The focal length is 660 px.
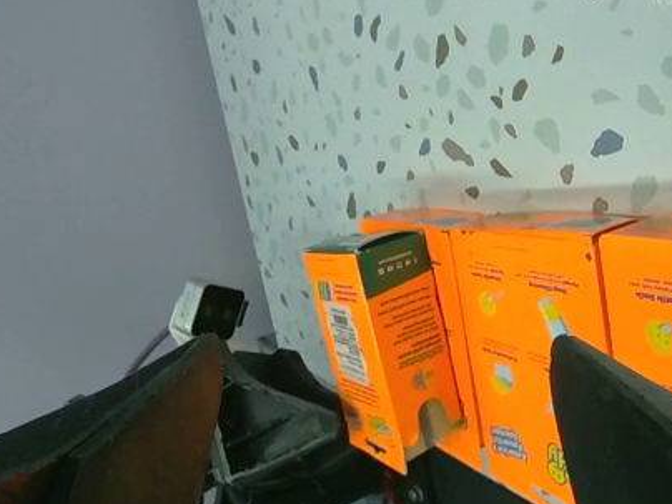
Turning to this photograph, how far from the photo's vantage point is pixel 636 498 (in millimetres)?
92

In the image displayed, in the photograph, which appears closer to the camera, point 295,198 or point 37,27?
point 295,198

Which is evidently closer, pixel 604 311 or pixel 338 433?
pixel 604 311

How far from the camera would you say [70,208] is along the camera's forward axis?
2.473 ft

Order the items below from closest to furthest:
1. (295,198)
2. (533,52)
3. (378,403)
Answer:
(533,52) < (378,403) < (295,198)

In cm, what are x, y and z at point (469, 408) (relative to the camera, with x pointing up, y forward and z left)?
(-9.2, 37.7, -7.9)

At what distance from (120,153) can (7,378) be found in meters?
0.278

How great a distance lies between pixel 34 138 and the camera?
2.399 ft

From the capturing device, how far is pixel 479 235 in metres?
0.324

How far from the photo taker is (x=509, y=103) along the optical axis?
341 mm

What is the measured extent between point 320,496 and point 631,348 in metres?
0.366

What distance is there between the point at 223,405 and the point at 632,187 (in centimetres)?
29.1

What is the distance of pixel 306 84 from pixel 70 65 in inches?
12.93

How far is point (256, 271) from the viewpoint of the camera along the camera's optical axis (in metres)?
0.850

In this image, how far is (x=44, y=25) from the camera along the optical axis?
72.4 cm

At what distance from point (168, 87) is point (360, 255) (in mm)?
512

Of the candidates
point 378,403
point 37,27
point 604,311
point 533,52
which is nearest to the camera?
point 604,311

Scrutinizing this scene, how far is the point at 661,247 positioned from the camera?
0.226 m

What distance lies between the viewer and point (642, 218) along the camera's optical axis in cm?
27.0

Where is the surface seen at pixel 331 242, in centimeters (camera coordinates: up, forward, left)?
(0.6, 39.1, 0.2)

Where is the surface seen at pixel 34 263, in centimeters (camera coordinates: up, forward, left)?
(-1.3, 74.5, 33.0)

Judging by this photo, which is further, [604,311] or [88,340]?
[88,340]

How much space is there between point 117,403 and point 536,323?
0.238 meters
